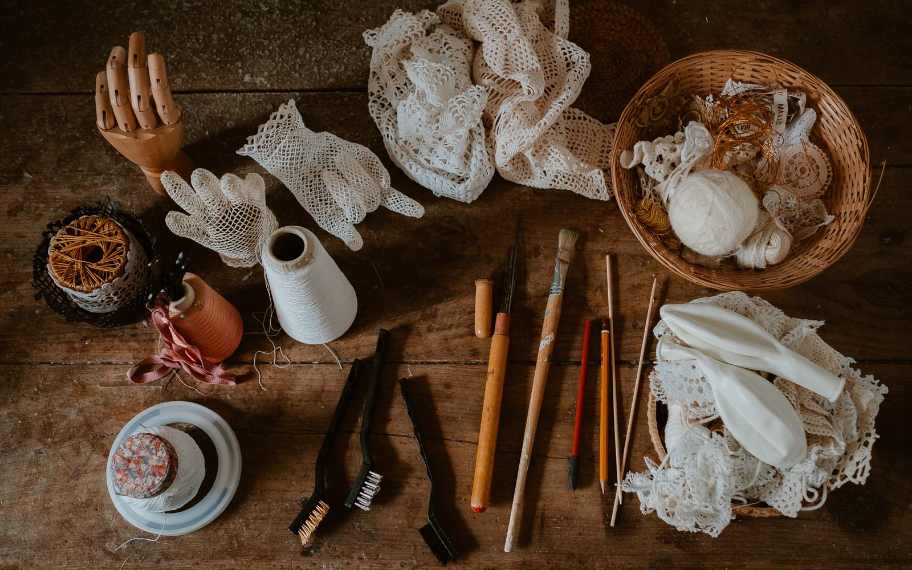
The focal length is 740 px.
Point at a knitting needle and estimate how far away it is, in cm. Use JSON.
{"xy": [614, 361], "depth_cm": 73.9}
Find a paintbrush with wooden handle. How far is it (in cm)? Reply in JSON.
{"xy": [542, 369], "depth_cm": 72.3}
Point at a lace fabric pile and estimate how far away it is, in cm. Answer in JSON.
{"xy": [733, 469], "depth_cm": 64.0}
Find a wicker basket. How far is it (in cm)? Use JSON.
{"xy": [825, 134], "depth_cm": 74.4}
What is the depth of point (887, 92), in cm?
81.9
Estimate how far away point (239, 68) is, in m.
0.821
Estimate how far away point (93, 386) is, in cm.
74.3
